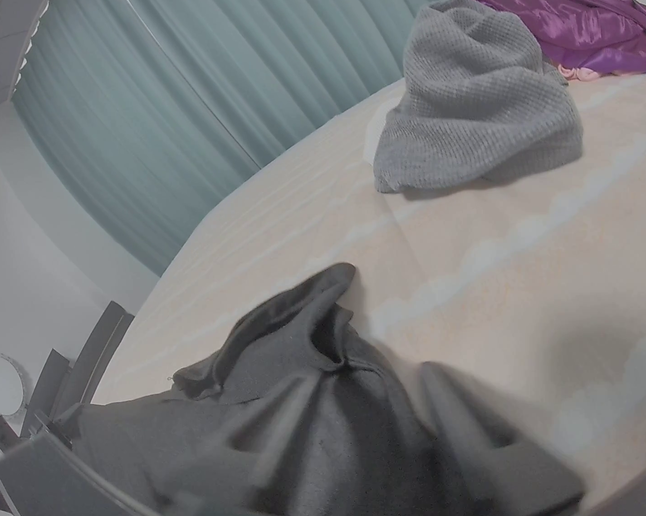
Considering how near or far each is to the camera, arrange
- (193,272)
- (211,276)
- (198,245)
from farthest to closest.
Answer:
1. (198,245)
2. (193,272)
3. (211,276)

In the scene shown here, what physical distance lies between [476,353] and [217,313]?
9.71 inches

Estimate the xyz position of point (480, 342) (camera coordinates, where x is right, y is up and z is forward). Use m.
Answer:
(0.059, -0.033, 0.074)

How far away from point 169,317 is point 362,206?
0.38m

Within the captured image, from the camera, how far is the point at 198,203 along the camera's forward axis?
5.362 ft

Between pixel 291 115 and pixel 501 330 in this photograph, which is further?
pixel 291 115

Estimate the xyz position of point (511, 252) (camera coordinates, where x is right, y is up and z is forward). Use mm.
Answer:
(86, 2, 86)

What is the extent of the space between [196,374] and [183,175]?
1733 mm

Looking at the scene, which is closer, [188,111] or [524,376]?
[524,376]

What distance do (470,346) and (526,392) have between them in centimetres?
2.7

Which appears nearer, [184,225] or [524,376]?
[524,376]

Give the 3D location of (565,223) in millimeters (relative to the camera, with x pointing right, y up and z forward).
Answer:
(112, 16, 73)

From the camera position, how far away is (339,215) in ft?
0.70

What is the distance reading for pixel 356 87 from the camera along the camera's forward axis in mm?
1086

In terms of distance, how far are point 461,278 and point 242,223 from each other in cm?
43.3

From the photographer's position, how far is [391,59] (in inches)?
38.09

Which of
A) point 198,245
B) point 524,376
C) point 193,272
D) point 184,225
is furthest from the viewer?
point 184,225

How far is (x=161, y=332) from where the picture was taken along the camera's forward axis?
1.149ft

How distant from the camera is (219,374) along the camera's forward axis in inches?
5.41

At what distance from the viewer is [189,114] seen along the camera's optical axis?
122.2 centimetres

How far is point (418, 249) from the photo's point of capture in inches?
4.98

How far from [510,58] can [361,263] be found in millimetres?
172

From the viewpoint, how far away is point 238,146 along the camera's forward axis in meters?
1.35
